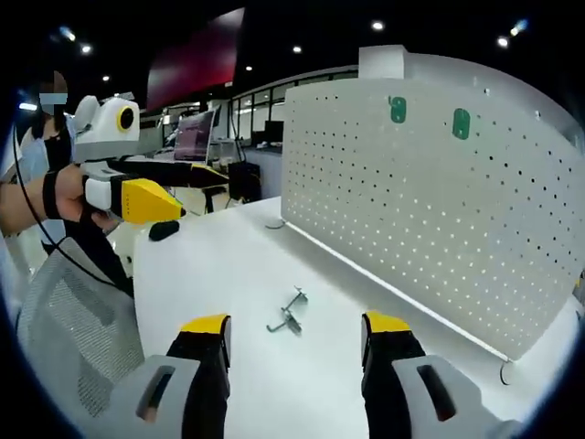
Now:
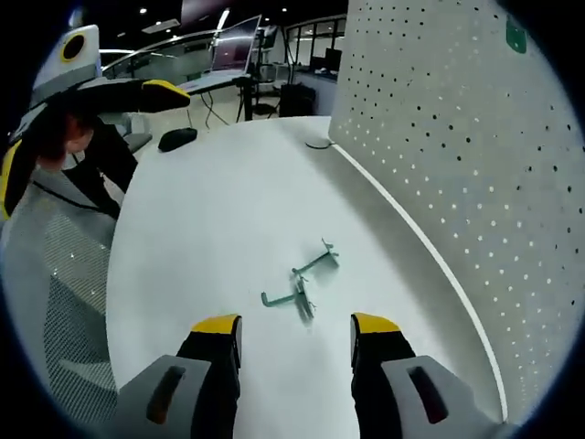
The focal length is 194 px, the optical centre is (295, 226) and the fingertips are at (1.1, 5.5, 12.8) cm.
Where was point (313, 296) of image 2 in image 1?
[297, 320]
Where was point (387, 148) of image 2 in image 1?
[324, 218]
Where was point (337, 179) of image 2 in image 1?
[295, 249]
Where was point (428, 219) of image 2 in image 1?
[367, 261]
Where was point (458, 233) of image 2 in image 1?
[392, 264]
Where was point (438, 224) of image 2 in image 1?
[379, 264]
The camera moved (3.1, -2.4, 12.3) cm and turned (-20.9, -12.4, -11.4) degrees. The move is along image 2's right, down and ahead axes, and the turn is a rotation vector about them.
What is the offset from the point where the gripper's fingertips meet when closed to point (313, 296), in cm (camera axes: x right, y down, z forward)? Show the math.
In image 1: (297, 320)
Lens distortion: too large to triangulate
Depth by eye ≈ 17.6 cm
Right of the camera ≈ 1.7 cm
Down from the camera ≈ 6.7 cm
Offset = (right, down, depth) - fingertips = (1.7, 6.7, 17.6) - (1.1, 5.5, 12.8) = (0.6, 1.2, 4.8) cm
Would closing now pinch that exact spot? no
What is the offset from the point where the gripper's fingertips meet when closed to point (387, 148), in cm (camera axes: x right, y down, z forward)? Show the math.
In image 1: (324, 218)
Lens distortion: too large to triangulate
Depth by eye ≈ 25.1 cm
Right of the camera ≈ 13.8 cm
Down from the camera ≈ -11.7 cm
Offset = (right, down, depth) - fingertips = (13.8, -11.7, 25.1) - (1.1, 5.5, 12.8) = (12.7, -17.2, 12.3) cm
Would closing now pinch that exact spot? no
